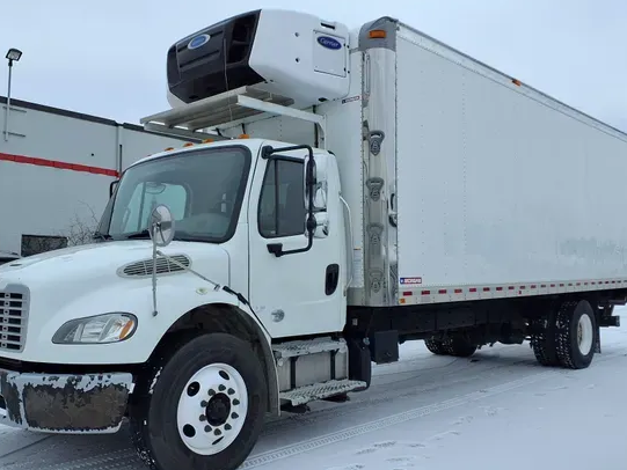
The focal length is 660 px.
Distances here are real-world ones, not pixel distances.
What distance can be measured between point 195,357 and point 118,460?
1.38m

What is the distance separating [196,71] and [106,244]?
1953 mm

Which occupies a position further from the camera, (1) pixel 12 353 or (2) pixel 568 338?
(2) pixel 568 338

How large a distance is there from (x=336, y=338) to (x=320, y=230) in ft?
3.59

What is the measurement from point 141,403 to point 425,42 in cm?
449

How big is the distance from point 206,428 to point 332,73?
3347mm

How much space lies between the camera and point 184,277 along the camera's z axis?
4687mm

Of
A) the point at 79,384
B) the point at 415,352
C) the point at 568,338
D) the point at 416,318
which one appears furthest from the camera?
the point at 415,352

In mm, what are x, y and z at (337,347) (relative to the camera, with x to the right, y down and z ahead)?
(216, 1008, 5895)

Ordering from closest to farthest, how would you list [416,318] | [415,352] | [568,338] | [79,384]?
[79,384] < [416,318] < [568,338] < [415,352]

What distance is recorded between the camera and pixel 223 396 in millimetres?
4689

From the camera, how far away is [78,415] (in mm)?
4108

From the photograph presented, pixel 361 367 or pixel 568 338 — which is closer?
pixel 361 367

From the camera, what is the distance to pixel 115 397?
4171mm

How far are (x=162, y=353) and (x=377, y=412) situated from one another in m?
3.12

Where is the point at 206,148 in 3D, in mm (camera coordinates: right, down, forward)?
(-909, -735, 5625)

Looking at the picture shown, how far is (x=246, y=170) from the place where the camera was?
17.3ft

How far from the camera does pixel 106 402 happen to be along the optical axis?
4.15 m

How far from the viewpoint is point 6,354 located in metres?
4.32

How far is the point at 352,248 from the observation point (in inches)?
241

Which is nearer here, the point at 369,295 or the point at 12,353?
the point at 12,353

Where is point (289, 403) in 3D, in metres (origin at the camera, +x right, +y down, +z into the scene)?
(-0.20, 1.35, 5.28)

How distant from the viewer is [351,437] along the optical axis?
5.93m
